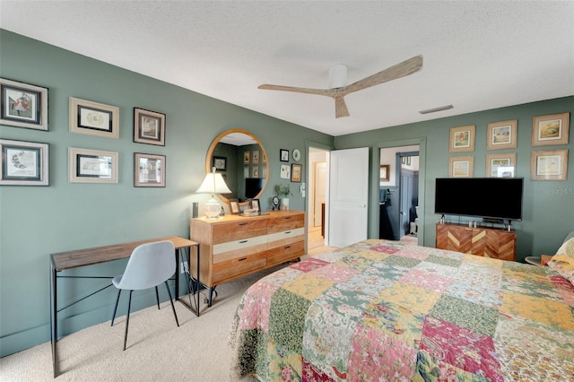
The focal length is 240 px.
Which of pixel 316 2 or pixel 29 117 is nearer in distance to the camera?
pixel 316 2

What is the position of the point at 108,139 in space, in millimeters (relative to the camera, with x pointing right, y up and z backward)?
(-1685, 488, -2232)

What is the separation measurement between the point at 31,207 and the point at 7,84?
932 millimetres

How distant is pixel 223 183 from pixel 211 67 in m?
1.26

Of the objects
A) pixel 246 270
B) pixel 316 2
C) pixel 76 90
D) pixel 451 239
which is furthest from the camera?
pixel 451 239

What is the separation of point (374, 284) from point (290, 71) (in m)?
1.97

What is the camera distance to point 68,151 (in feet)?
6.59

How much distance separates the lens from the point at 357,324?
1.10 metres

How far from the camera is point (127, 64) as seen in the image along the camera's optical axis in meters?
2.21

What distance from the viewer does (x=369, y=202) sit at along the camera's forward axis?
454 centimetres

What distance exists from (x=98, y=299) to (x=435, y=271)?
2.91 meters

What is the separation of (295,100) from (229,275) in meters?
2.28

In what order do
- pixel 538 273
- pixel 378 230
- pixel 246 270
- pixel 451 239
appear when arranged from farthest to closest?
1. pixel 378 230
2. pixel 451 239
3. pixel 246 270
4. pixel 538 273

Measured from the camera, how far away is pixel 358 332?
1080 mm

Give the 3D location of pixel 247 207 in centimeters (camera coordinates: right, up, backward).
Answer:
(-56, -23, -333)

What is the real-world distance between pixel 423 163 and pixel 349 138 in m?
1.51

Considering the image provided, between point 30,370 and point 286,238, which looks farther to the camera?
point 286,238

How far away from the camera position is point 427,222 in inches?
153

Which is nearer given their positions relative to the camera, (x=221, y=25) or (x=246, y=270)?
(x=221, y=25)

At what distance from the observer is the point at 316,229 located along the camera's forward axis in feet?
22.6

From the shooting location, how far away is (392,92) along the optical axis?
2.74 meters

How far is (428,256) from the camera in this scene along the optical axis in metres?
2.07

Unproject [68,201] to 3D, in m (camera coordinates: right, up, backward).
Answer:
(-1.88, -0.09, -2.03)
